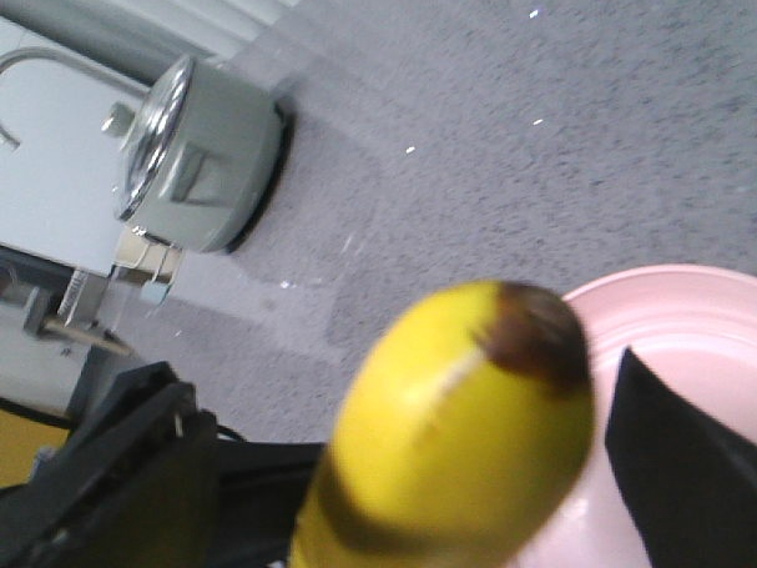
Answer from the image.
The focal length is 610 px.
[request] If something struck the plate @ <713, 330> on its left as seen in the photo, would the plate @ <713, 330> move toward the middle or the edge of the frame?
[reply] the edge
[request] Scanning this image right to left, as in Arabic, would you reach the plate @ <713, 330> after or before the centre?
[reply] before
